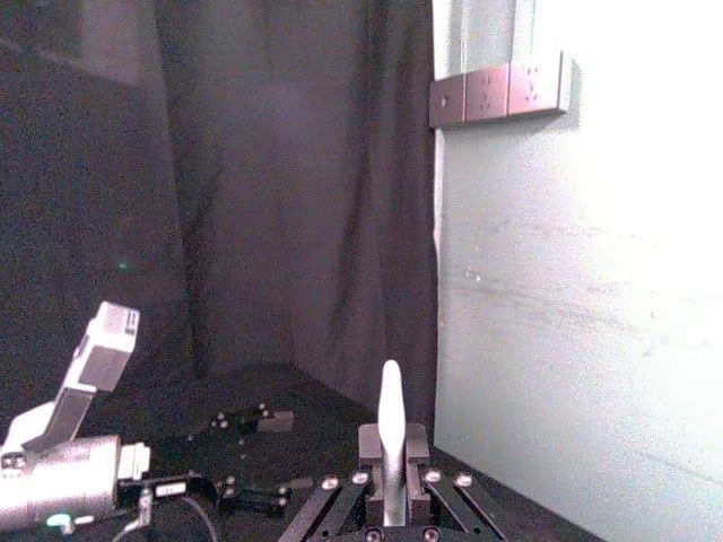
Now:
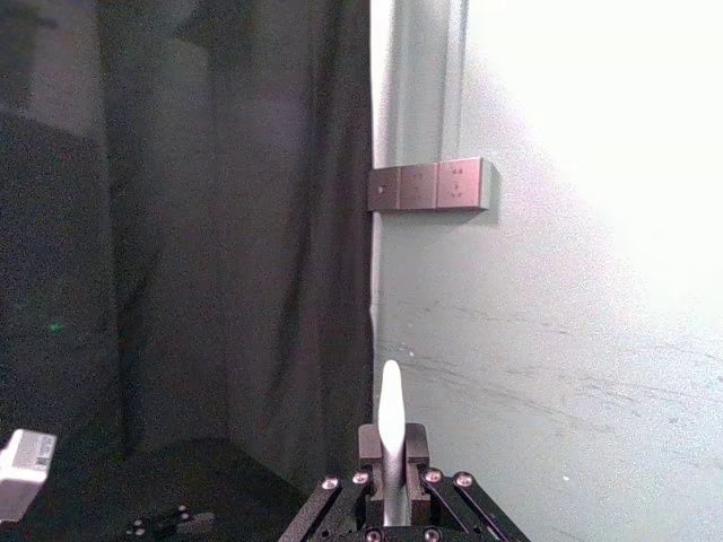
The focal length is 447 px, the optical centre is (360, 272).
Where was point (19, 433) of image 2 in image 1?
[106, 305]
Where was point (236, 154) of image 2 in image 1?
[290, 68]
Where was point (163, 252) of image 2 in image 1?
[222, 175]
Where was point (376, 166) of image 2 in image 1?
[439, 77]
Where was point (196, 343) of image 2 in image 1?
[258, 269]
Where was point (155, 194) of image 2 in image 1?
[210, 114]
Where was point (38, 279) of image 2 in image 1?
[105, 201]
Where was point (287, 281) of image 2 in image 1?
[347, 205]
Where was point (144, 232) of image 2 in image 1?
[202, 153]
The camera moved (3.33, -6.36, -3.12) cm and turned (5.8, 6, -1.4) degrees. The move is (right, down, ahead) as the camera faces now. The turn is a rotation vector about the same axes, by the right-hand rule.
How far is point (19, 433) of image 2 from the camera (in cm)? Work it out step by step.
In image 1: (106, 305)
Lens distortion: small
Without the rotation = (106, 305) rotated by (-5.8, -6, 1.4) degrees = (35, 348)
Disparity in y = 348 - 433 = -85 px
Pixels from centre = 348 - 272 = 76 px
Depth = (focal length · move down - pixels from centre · move ahead) / disparity = (447 · (-6.36) - 76 · (-3.12)) / (-85) = (-2842.92 - (-237.12)) / (-85) = -2605.8 / (-85) = 30.7 cm
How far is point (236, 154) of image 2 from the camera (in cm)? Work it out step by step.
In image 1: (290, 68)
Lens distortion: small
Without the rotation = (290, 68) rotated by (-5.8, -6, 1.4) degrees = (249, 115)
Disparity in y = 115 - 154 = -39 px
Pixels from centre = 115 - 272 = -157 px
Depth = (focal length · move down - pixels from centre · move ahead) / disparity = (447 · (-6.36) - (-157) · (-3.12)) / (-39) = (-2842.92 - 489.84) / (-39) = -3332.76 / (-39) = 85.5 cm
